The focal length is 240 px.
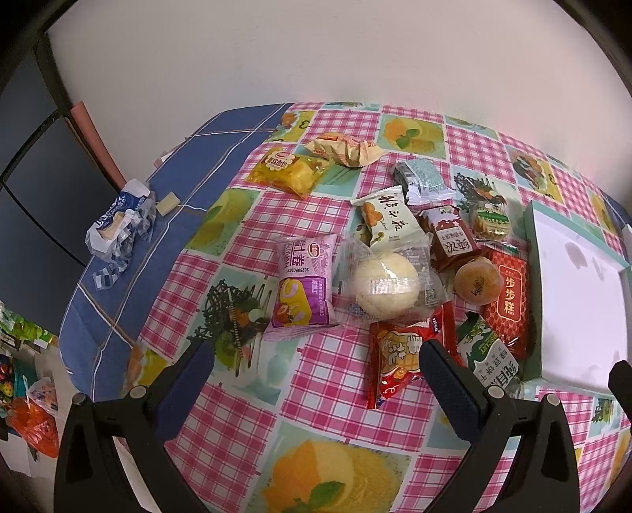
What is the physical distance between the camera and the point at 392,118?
0.37 metres

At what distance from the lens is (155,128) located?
0.66 metres

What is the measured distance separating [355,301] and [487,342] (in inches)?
4.76

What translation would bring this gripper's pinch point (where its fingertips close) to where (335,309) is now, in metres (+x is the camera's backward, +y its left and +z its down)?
(-0.090, -0.019, 0.001)

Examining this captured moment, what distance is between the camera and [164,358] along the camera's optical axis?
210 mm

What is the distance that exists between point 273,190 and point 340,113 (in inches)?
9.18

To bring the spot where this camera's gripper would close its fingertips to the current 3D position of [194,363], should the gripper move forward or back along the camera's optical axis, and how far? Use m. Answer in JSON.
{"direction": "back", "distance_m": 0.047}

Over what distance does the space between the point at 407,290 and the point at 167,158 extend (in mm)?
573

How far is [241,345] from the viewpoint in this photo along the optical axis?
0.706ft

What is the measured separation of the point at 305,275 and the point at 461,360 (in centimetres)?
14.6

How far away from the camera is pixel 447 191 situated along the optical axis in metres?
0.25

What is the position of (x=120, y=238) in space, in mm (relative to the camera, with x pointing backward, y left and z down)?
(-251, 266, -45)

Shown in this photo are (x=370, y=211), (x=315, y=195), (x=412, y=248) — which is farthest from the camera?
(x=315, y=195)

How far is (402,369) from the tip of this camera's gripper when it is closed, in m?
0.07

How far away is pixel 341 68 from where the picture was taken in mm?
366

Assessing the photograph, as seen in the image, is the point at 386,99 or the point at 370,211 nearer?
the point at 370,211

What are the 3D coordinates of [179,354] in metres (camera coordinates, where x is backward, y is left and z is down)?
(-0.213, 0.141, 0.087)

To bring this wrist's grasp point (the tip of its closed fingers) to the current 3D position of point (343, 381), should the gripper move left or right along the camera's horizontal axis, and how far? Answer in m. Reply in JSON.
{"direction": "right", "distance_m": 0.024}

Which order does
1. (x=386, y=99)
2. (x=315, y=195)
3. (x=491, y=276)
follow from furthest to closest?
(x=386, y=99) > (x=315, y=195) > (x=491, y=276)

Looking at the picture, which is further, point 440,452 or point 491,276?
point 491,276

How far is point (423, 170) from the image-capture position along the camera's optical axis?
0.26 metres

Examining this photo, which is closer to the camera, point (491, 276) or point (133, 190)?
point (491, 276)

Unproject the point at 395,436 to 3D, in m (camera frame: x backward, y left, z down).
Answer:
(-0.156, -0.066, 0.135)

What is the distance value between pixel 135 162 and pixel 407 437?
139.0 centimetres

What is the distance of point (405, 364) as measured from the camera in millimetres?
145

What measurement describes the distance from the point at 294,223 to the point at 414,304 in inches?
6.46

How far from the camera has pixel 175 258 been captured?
28.2cm
